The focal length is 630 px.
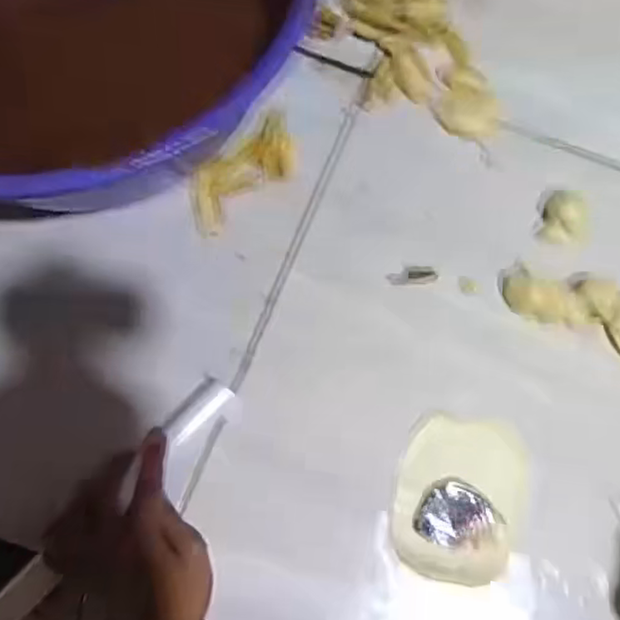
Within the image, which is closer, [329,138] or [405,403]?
[405,403]

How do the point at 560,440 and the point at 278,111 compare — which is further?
the point at 278,111

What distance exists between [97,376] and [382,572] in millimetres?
282

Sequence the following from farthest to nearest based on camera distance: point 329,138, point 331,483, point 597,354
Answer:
point 329,138 → point 597,354 → point 331,483

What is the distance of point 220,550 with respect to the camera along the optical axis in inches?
18.50

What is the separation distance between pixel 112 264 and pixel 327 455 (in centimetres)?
24.5

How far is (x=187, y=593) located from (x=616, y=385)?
378 mm

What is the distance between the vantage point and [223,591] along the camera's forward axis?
46.3 centimetres

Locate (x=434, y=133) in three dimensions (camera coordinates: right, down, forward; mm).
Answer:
(117, -167, 599)

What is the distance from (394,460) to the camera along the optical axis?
1.646ft

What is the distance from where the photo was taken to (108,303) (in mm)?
549

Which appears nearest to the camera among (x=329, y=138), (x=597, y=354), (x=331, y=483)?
(x=331, y=483)

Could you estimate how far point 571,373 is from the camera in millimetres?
527

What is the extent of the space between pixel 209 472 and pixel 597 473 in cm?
31.0

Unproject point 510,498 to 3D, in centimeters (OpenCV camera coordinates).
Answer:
(16.1, 15.1, 50.5)

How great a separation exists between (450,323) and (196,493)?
0.25m

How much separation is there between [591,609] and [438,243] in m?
0.32

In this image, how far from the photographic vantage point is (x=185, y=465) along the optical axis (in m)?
0.50

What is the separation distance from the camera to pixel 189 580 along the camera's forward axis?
0.46 m

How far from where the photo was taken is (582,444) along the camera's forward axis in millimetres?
510

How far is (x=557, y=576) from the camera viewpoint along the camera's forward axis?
48.8 cm

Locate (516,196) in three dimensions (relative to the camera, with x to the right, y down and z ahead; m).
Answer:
(0.190, -0.104, 0.581)

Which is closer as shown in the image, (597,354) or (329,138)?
(597,354)
